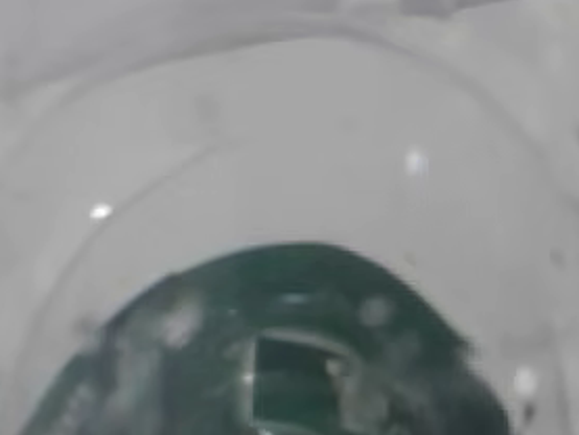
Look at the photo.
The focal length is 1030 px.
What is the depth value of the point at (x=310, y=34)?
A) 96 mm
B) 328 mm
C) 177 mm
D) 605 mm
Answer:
B
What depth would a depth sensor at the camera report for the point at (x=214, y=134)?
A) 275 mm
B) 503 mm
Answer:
A
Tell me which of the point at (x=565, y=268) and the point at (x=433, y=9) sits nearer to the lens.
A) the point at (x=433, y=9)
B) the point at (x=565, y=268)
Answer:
B
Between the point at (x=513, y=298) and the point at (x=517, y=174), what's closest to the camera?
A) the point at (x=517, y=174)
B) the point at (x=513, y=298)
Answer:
B
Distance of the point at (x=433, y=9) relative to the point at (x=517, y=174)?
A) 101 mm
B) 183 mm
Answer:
A
